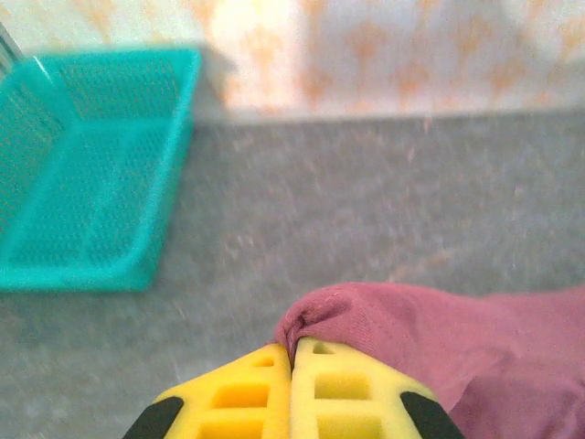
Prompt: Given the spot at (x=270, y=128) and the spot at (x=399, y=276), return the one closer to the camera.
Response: The spot at (x=399, y=276)

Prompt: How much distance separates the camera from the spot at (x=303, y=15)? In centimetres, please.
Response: 46.5 cm

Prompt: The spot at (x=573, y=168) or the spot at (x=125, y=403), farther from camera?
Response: The spot at (x=573, y=168)

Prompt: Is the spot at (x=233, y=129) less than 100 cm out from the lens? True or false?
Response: True

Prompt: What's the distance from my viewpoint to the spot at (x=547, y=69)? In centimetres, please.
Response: 52.2 cm

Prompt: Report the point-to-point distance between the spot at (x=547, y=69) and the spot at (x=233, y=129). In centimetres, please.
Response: 47.2 cm

